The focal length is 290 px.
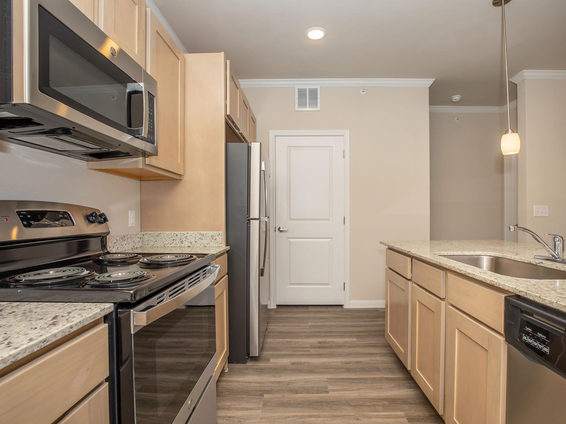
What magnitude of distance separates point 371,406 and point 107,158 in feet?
6.73

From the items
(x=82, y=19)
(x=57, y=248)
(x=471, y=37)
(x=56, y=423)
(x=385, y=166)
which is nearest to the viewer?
(x=56, y=423)

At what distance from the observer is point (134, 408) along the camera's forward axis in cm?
89

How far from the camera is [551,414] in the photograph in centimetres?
82

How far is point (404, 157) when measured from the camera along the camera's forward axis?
11.3 feet

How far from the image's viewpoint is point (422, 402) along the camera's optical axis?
5.65ft

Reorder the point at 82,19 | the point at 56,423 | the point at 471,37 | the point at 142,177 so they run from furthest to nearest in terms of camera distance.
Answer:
1. the point at 471,37
2. the point at 142,177
3. the point at 82,19
4. the point at 56,423

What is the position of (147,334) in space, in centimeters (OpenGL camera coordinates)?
(-43, -39, -96)

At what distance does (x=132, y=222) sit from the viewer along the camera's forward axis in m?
2.07

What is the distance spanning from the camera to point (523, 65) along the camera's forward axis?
3.00 m

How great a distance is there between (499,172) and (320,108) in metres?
2.93

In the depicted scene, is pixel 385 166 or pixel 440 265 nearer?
pixel 440 265

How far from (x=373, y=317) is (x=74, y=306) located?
2.90m

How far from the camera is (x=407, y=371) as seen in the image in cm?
206

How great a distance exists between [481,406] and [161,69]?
2329 millimetres

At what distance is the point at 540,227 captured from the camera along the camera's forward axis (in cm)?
309

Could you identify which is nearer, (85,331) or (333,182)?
(85,331)

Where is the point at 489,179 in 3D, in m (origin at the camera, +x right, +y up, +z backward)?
(3.05, 0.48, -4.21)

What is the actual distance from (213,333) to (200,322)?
226 mm

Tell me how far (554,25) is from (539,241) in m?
2.16

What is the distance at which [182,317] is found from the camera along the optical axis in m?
1.23

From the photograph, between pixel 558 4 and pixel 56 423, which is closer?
pixel 56 423

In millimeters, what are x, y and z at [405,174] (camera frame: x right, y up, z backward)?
(1464, 449, -3457)
